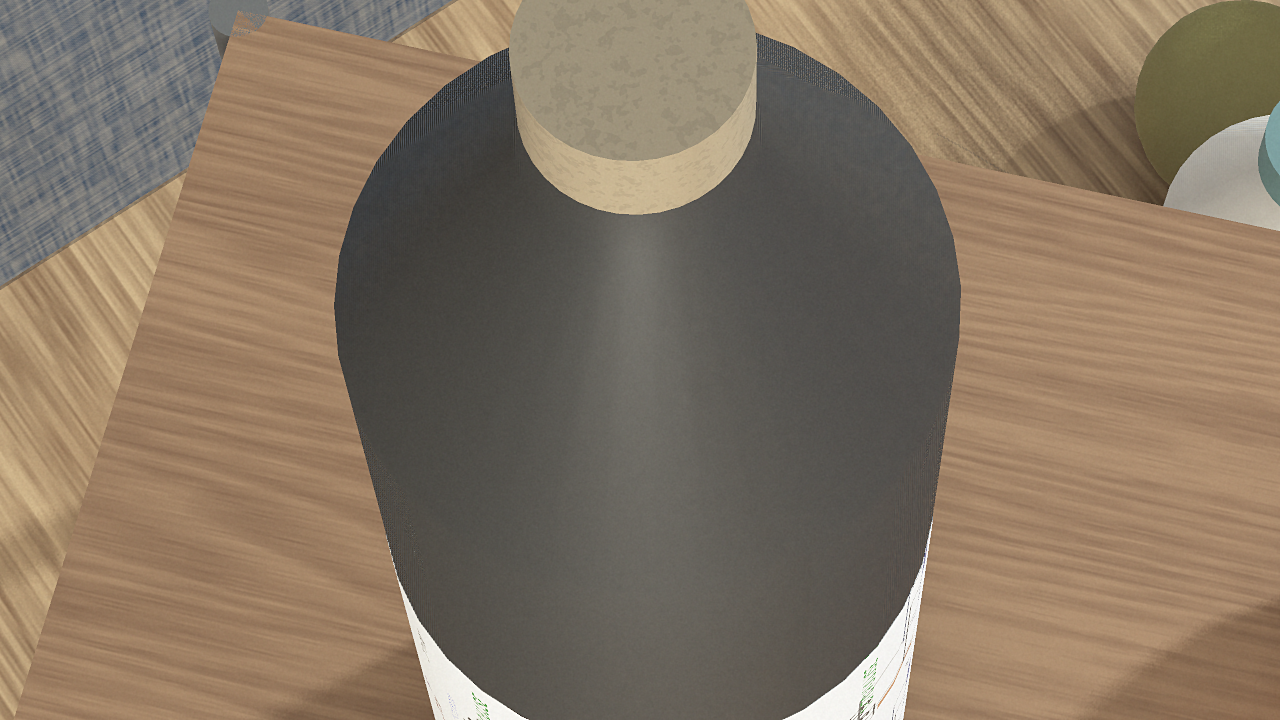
More than 47 inches between the camera and the bottle at [653, 374]?
No
Is point [1265, 386] further away from the camera than the ball at [1207, 79]?
No
What's the camera's distance to point [795, 478] in inches?
19.8 inches
From where this photo was taken, how far away is point [324, 241] in inches?
30.9 inches
How far away does point [1159, 81] sit from the point where this was shot in inches?
40.0 inches
Please tell me the depth of point [98, 246] as seen from the camera. [inches]
41.6 inches
need distance the ball at [1207, 79] to the bottle at [653, 374]
[inches]
21.6 inches
